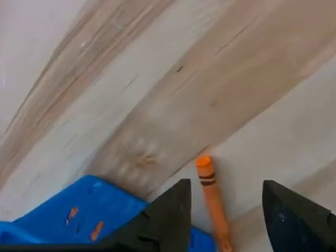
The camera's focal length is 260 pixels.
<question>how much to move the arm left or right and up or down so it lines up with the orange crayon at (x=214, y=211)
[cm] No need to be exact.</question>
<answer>0 cm to the left, then 3 cm down.</answer>
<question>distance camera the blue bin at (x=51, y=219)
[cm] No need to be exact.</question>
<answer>12 cm.</answer>
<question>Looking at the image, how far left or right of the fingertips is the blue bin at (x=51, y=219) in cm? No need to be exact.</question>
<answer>8 cm to the left.</answer>
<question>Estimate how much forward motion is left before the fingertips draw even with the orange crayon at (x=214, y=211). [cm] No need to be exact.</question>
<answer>3 cm.</answer>
